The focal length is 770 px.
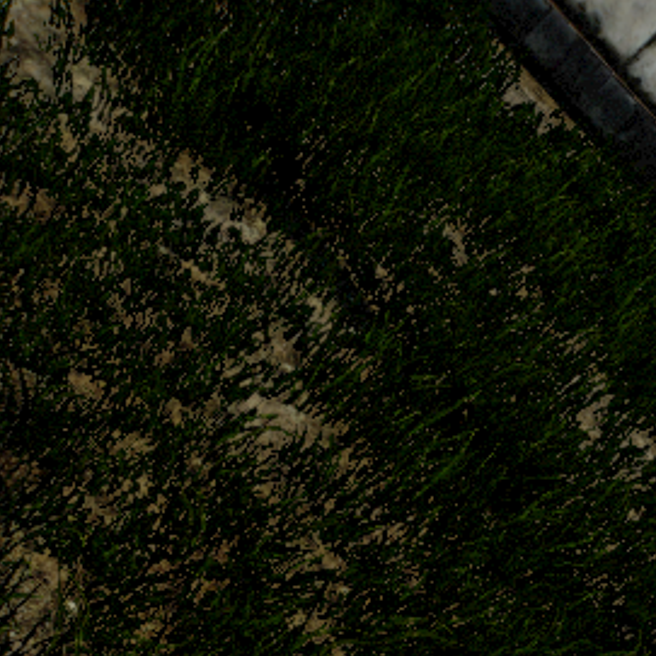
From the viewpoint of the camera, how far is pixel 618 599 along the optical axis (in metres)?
4.95

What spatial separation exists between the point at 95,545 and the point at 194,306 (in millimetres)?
1876

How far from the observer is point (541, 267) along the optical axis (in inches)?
288

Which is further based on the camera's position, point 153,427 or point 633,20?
point 633,20

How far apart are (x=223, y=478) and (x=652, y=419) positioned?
15.3 ft

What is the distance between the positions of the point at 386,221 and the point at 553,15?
6.35 m

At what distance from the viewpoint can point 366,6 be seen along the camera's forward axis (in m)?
8.00

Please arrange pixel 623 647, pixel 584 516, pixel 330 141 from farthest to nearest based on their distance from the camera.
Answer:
pixel 330 141, pixel 584 516, pixel 623 647

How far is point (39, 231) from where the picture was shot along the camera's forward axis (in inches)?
160

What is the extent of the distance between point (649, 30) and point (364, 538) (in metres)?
9.11

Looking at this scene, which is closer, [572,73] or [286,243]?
[286,243]

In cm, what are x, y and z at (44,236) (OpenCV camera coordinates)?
(-140, -43, 408)

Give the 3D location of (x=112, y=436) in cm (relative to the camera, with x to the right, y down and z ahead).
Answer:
(-95, 51, 351)

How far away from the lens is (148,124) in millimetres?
5327

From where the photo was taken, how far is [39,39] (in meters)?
5.23

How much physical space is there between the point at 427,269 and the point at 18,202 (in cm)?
292

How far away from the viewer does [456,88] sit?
886 centimetres

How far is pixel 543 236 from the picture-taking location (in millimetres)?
7270

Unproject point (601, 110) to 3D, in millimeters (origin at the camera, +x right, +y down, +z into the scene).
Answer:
(3929, -3028, 11199)

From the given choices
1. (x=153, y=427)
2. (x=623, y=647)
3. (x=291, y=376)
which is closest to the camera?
(x=153, y=427)

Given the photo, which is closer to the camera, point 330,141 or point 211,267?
point 211,267

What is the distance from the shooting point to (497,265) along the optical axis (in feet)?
22.6

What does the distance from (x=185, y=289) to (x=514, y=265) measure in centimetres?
364
